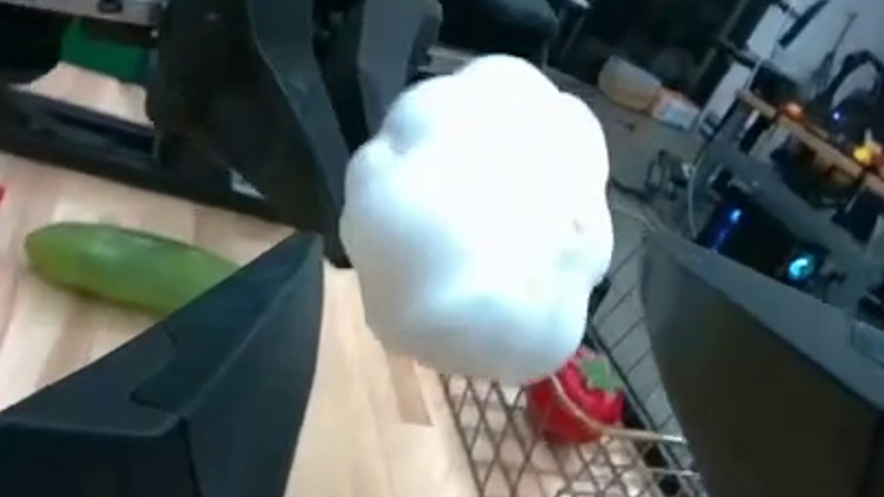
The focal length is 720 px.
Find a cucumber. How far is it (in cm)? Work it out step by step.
Pixel: (135, 267)
Edge pixels: (117, 303), (137, 231)
Size in the image = √((137 - 117)² + (303 - 231)²) = 75 px
Actual size ≈ 4.5 cm
Depth = focal length × actual size / size in the image = 720 × 4.5 / 75 = 43.2 cm
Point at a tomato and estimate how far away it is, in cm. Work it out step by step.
Pixel: (590, 381)
Edge pixels: (536, 430), (614, 376)
Size in the image = √((614 - 536)² + (430 - 376)²) = 95 px
Actual size ≈ 6.8 cm
Depth = focal length × actual size / size in the image = 720 × 6.8 / 95 = 51.5 cm
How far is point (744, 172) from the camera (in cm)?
359.0
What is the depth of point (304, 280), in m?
0.09
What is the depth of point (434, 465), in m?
0.45
